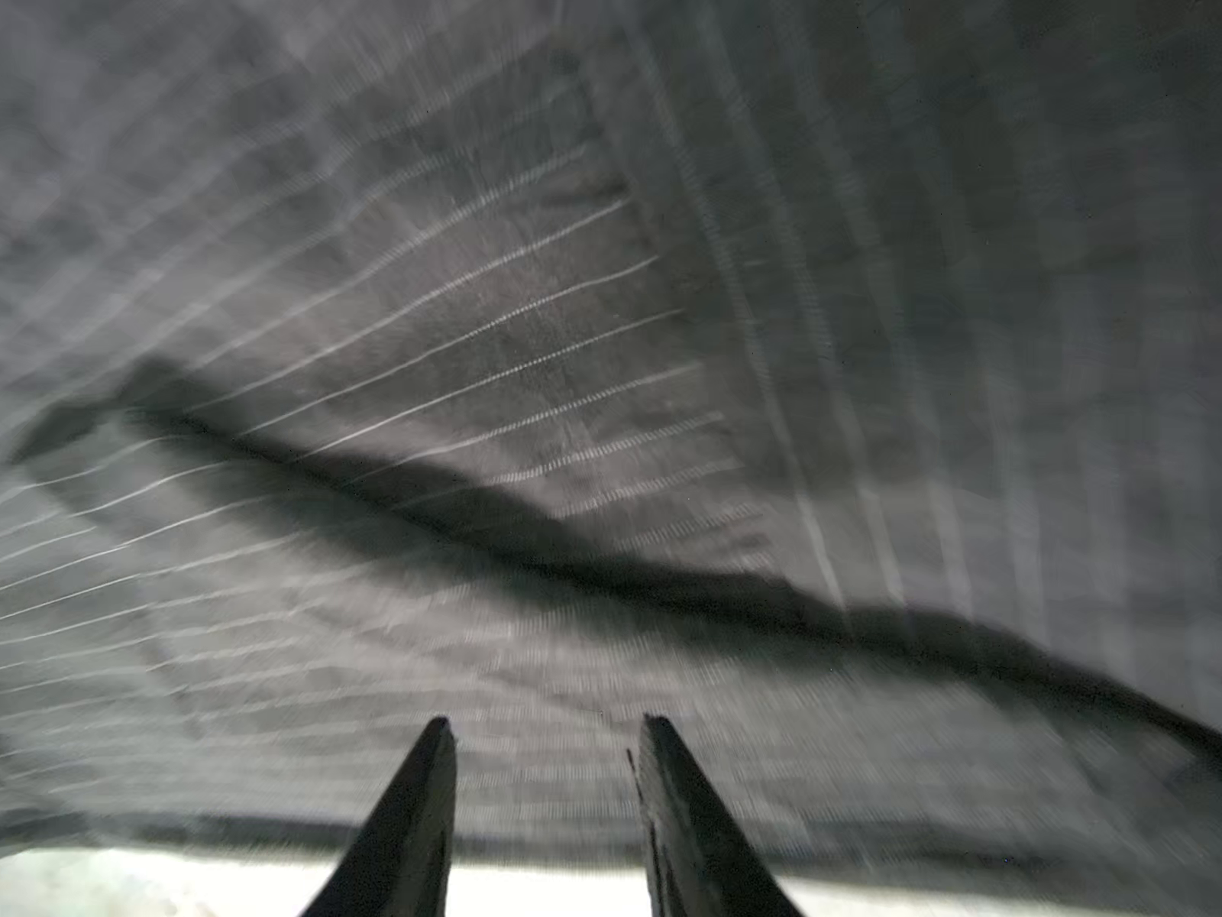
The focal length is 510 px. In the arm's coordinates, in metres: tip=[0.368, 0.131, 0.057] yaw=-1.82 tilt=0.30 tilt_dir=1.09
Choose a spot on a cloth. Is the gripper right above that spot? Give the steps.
Cloth: pixel (532, 367)
Where the gripper would land: (589, 571)
Error right in the image ≈ -0.016 m
Error up in the image ≈ 0.053 m
Image right, in the arm's axes = (cos(yaw), sin(yaw)) = (cos(-1.82), sin(-1.82)) = (-0.247, -0.969)
Image up, in the arm's axes = (-sin(yaw), cos(yaw)) = (0.969, -0.247)
Move = error right × image right + error up × image up = -0.016 × (-0.247, -0.969) + 0.053 × (0.969, -0.247) = (0.055, 0.002) m
Goal = tip + move = (0.368, 0.131) + (0.055, 0.002) = (0.423, 0.133) m
Distance to move = √(0.055² + 0.002²) = 0.055 m
Lined up (within 0.02 m)? 0.055 ≥ 0.02, so no
